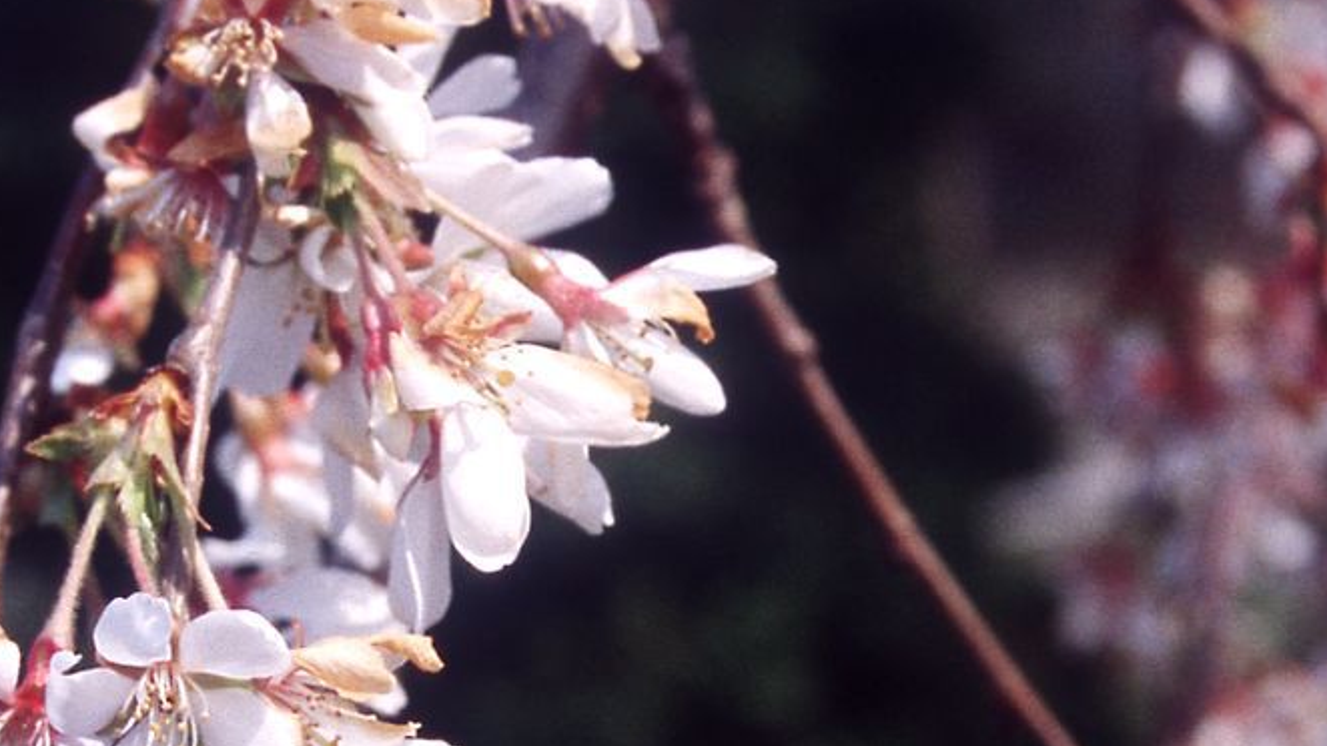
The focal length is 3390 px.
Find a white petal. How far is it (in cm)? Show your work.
Location: (484, 488)
Edges: (472, 408), (496, 570)
Span in the image = √((496 − 472)² + (570 − 408)²) = 164 px
Physical span ≈ 1.2 cm
Distance from the camera = focal length × physical span ÷ span in the image = 3390 × 1.2 ÷ 164 = 24.8 cm
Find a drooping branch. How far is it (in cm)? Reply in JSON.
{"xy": [1011, 694], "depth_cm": 35.5}
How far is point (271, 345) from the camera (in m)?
0.261
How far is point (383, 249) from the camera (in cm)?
24.7
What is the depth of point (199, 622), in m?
0.236
